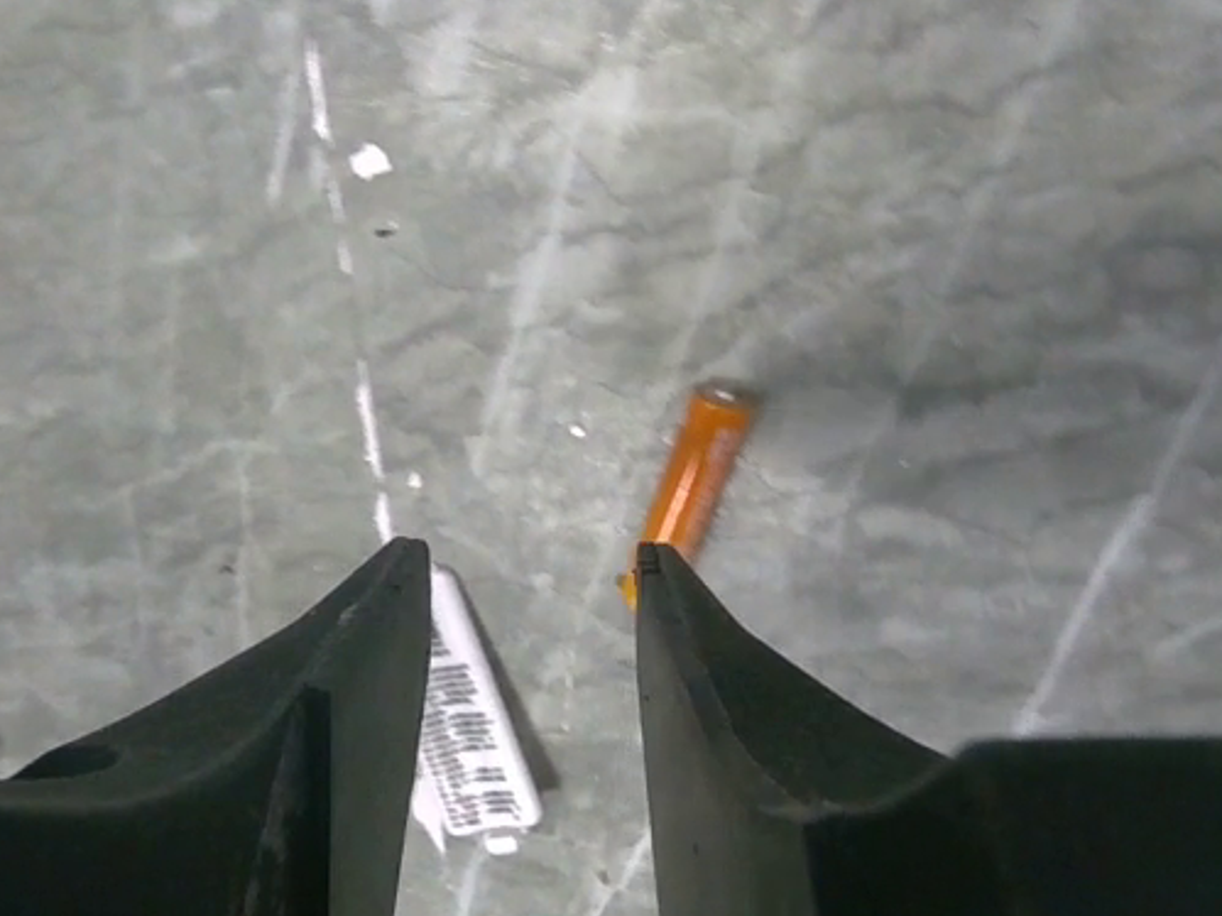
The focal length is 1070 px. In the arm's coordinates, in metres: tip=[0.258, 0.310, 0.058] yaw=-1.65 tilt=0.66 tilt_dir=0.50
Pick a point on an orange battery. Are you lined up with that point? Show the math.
Orange battery: at (726, 405)
Spot straight below the gripper: (639, 449)
Error right in the image ≈ 0.016 m
Error up in the image ≈ 0.011 m
Image right, in the arm's axes = (cos(yaw), sin(yaw)) = (cos(-1.65), sin(-1.65)) = (-0.079, -0.997)
Image up, in the arm's axes = (-sin(yaw), cos(yaw)) = (0.997, -0.079)
Move = error right · image right + error up · image up = 0.016 · (-0.079, -0.997) + 0.011 · (0.997, -0.079) = (0.010, -0.017) m
Target = tip + move = (0.258, 0.310) + (0.010, -0.017) = (0.268, 0.293) m
Distance to move = √(0.010² + (-0.017)²) = 0.01972 m
Lined up (within 0.02 m)? 0.01972 < 0.02, so yes
